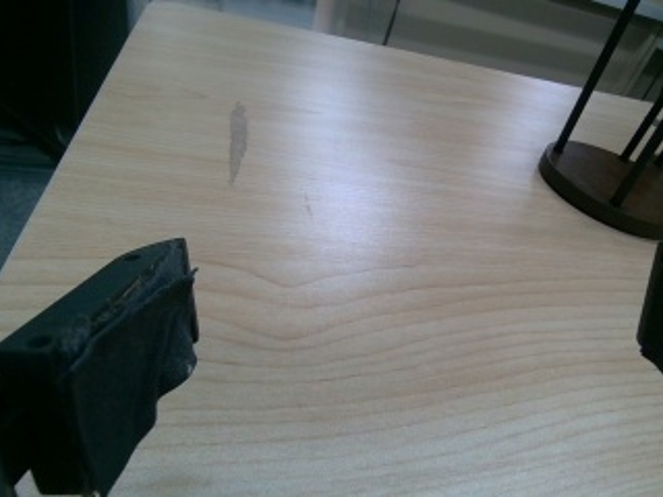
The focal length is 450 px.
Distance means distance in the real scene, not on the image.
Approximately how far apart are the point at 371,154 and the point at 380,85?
127 mm

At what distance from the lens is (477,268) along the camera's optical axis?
0.667 ft

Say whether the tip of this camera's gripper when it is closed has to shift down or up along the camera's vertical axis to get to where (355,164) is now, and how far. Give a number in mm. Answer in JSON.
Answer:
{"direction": "up", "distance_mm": 54}

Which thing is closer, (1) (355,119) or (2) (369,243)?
(2) (369,243)

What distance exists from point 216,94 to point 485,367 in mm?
228

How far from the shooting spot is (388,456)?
127 millimetres

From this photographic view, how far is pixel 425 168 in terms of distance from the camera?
269 mm

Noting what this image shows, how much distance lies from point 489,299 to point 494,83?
13.41 inches

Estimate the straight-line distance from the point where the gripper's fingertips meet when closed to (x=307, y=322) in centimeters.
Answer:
5.9

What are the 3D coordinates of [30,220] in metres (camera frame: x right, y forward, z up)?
(-0.109, 0.171, 0.010)

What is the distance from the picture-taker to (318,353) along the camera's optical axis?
0.15 m

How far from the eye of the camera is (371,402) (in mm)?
140

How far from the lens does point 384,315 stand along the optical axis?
0.554 ft

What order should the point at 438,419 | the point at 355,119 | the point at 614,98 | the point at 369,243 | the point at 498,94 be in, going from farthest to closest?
the point at 614,98 → the point at 498,94 → the point at 355,119 → the point at 369,243 → the point at 438,419

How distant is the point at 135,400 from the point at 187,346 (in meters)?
0.02

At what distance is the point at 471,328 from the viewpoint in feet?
0.57

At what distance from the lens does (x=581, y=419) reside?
0.489 ft

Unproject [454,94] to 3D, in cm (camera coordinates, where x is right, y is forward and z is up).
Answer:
(11.1, 39.3, 13.8)

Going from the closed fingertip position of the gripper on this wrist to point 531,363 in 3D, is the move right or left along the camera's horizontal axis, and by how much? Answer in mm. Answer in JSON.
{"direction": "right", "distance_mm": 56}

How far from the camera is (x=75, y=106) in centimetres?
114.6

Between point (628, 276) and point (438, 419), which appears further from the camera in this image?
point (628, 276)

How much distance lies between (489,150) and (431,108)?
6.5 centimetres

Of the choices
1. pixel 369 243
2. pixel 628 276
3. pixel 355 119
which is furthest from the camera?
pixel 355 119

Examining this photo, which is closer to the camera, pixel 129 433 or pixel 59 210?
pixel 129 433

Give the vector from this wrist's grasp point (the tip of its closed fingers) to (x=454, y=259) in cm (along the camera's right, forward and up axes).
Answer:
(3.7, 9.4, 0.1)

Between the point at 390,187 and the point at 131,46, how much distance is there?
20.9cm

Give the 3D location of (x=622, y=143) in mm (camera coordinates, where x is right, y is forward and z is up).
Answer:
(273, 398, 98)
